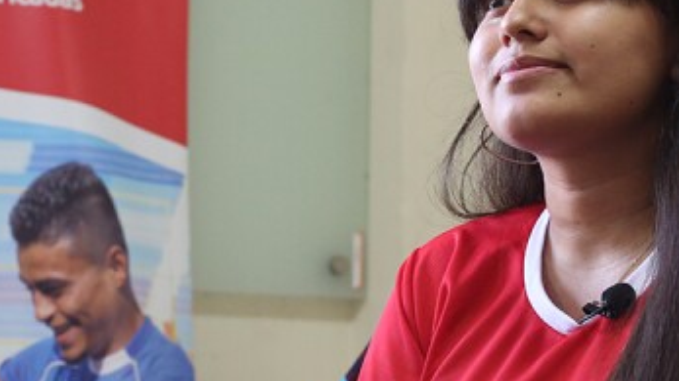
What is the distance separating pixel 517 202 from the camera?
156 centimetres

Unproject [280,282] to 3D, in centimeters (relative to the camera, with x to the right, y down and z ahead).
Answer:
(-12, 19, 323)

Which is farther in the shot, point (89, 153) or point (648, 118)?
point (89, 153)

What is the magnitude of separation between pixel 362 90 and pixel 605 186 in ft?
6.56

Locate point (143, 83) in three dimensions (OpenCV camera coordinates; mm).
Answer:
(-368, -203, 2914)

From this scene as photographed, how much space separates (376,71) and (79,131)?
2.68 feet

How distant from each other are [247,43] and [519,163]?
5.68 feet

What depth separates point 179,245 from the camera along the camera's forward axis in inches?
115

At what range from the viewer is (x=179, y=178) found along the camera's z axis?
2.95 metres

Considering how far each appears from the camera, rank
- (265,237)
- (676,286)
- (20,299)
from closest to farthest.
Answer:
(676,286) < (20,299) < (265,237)

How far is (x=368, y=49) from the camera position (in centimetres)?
339

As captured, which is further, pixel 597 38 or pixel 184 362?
pixel 184 362

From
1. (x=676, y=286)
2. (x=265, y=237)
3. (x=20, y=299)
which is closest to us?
(x=676, y=286)

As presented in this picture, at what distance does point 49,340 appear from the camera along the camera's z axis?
8.97 feet

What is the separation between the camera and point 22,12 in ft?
9.09

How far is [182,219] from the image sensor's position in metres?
2.94

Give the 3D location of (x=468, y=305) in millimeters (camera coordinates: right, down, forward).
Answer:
(118, 106, 1427)

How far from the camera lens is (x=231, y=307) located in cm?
318

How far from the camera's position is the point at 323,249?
330cm

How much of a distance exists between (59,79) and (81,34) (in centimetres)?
10

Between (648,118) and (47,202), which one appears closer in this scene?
(648,118)

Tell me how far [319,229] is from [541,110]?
1964mm

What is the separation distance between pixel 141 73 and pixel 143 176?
0.20 meters
